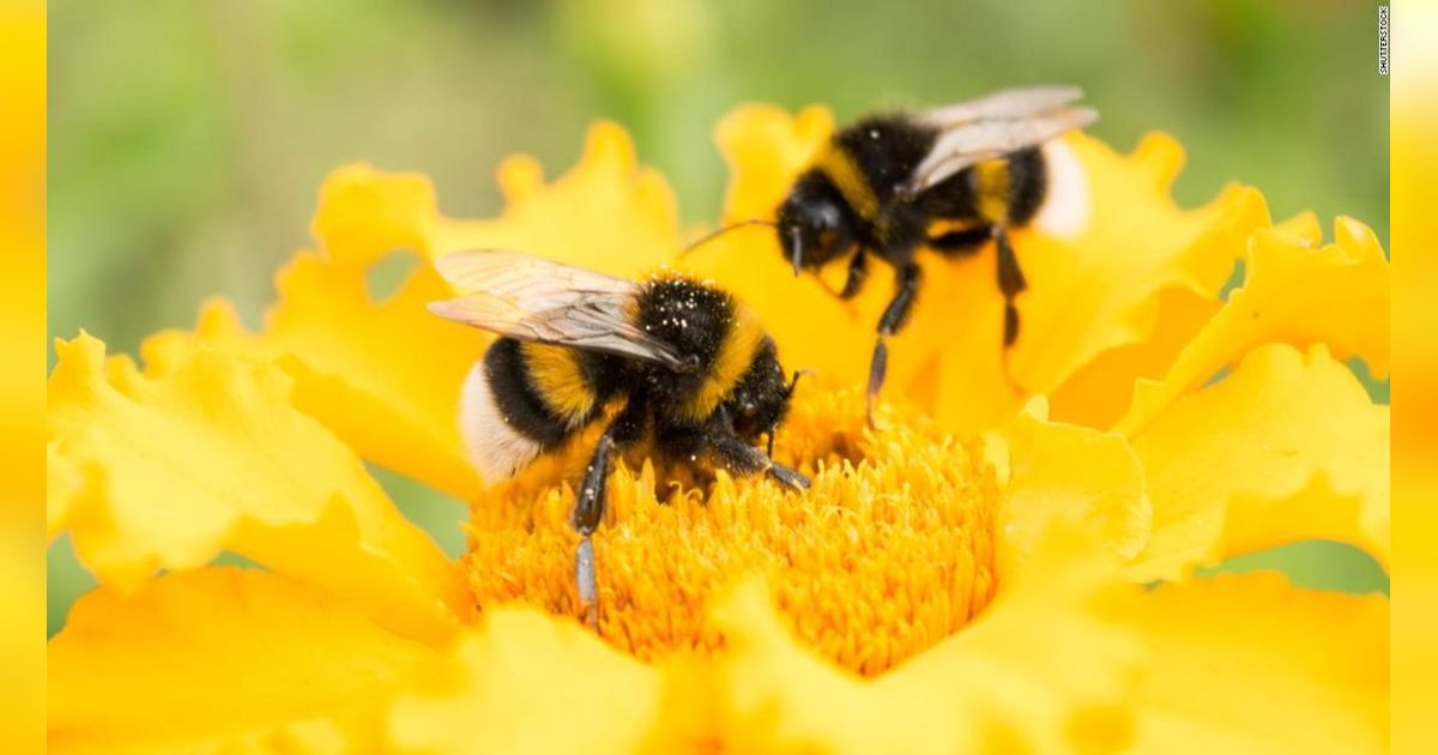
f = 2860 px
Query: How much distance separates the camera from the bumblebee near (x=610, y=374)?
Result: about 12.5 cm
